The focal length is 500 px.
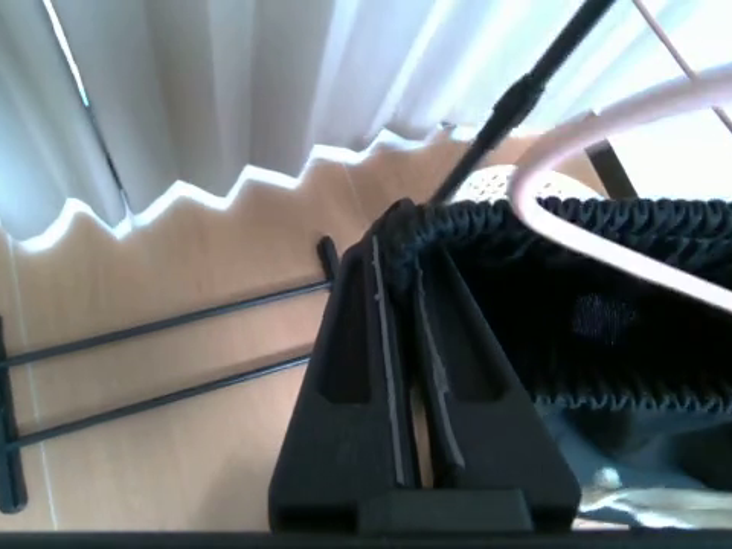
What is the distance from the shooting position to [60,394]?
1030 mm

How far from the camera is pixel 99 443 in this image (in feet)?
3.33

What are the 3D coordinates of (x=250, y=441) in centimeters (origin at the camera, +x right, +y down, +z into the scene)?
(-25.5, 36.9, 108.8)

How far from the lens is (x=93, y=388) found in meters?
1.05

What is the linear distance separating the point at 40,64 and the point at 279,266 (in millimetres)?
661

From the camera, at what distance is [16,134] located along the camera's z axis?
2.864ft

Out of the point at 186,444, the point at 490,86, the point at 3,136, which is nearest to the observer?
the point at 3,136

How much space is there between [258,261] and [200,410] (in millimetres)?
387

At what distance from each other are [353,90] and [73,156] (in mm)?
610

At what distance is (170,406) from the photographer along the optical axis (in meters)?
1.07

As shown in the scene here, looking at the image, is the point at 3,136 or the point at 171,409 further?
the point at 171,409

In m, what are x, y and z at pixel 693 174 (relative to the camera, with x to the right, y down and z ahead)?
(0.909, -0.278, 1.393)

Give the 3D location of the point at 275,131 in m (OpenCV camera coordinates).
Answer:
(-0.219, -0.341, 1.186)

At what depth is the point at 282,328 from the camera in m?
1.21

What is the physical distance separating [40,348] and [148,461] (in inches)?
13.47

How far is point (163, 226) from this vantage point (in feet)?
4.05

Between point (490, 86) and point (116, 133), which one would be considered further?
point (490, 86)

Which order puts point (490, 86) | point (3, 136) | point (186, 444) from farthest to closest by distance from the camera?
point (490, 86) > point (186, 444) > point (3, 136)

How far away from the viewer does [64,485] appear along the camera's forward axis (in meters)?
0.97

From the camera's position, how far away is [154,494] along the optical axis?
1001 millimetres

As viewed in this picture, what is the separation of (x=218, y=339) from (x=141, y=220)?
36.4 centimetres

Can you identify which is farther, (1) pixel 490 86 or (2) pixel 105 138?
(1) pixel 490 86

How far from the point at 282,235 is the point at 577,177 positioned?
1.01 metres
